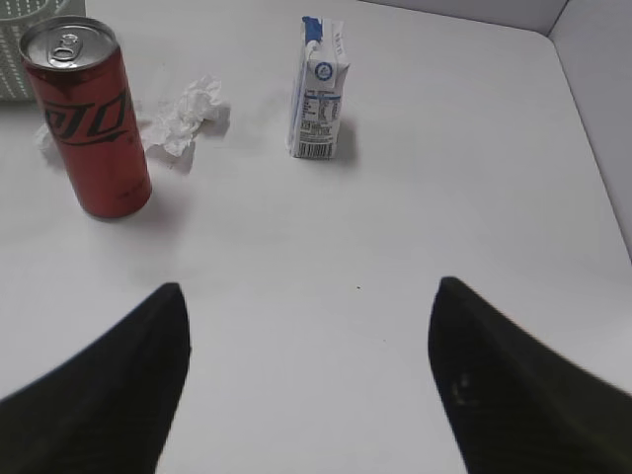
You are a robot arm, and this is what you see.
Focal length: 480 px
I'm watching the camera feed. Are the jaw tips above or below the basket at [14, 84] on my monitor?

below

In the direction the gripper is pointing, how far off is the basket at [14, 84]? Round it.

33 cm

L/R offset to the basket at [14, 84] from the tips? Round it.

left by 24 cm

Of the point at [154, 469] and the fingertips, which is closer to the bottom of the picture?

the point at [154, 469]

